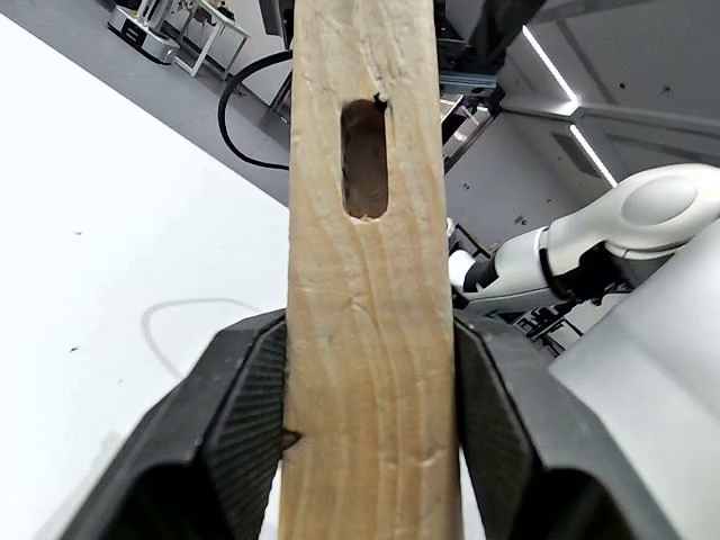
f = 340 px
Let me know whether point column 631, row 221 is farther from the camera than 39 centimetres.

No

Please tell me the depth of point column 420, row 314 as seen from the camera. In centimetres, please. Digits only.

8.0

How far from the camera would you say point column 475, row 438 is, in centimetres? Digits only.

7.0

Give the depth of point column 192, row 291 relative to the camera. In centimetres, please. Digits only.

31.6

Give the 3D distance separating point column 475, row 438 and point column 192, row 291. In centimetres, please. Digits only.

30.9

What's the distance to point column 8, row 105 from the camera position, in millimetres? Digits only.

324

